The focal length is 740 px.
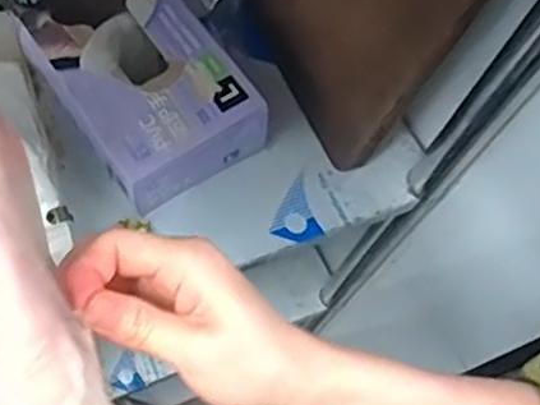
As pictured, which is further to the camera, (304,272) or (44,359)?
(304,272)

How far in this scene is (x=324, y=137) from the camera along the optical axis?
2.128 ft

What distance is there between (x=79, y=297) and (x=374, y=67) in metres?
0.335

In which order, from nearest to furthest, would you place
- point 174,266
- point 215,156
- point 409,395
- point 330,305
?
point 174,266, point 409,395, point 215,156, point 330,305

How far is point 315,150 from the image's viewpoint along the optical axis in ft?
2.151

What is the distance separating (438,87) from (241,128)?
0.160 metres

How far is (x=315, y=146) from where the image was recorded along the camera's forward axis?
2.154 ft

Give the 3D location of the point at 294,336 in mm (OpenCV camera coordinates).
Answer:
(9, 56, 315)

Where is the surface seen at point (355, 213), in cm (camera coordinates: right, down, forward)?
(6.8, 1.0, 64.1)

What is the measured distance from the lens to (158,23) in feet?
1.978

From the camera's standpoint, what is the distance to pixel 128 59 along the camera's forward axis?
57.9 cm

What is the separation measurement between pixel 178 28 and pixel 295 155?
14.7 cm

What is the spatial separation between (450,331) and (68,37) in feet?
1.508

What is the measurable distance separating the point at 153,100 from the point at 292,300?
0.474 meters

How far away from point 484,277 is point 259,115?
23.2cm

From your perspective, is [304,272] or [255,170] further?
[304,272]

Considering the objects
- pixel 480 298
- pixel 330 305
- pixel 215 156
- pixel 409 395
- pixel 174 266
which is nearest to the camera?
pixel 174 266

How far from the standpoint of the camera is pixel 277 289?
0.987m

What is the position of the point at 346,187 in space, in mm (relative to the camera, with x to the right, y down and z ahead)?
(62, -13, 649)

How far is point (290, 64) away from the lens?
2.203 feet

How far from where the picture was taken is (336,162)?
0.651 m

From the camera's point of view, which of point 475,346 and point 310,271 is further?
point 310,271

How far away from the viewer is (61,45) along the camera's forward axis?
1.899 feet
